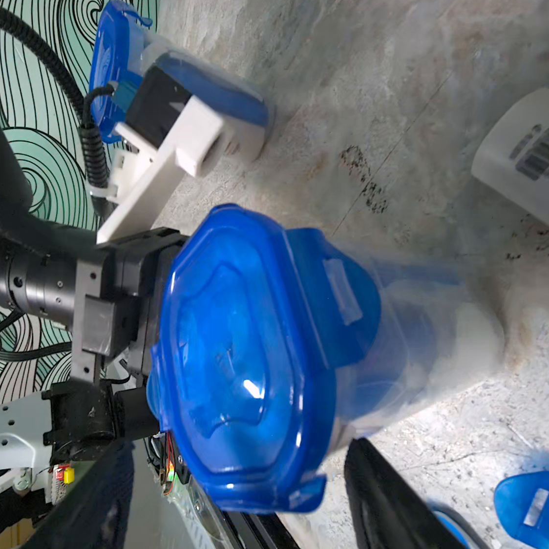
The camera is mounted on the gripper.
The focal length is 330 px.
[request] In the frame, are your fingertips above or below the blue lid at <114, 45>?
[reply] In the frame, the fingertips are below the blue lid at <114, 45>.
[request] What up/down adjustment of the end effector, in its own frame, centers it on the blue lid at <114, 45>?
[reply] It's 11.6 cm up in the gripper's frame.
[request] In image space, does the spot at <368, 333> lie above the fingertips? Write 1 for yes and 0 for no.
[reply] 1.
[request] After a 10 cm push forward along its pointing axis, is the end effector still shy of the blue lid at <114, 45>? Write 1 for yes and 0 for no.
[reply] 1
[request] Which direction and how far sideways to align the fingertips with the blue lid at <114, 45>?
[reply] 8.6 cm to the left or so.
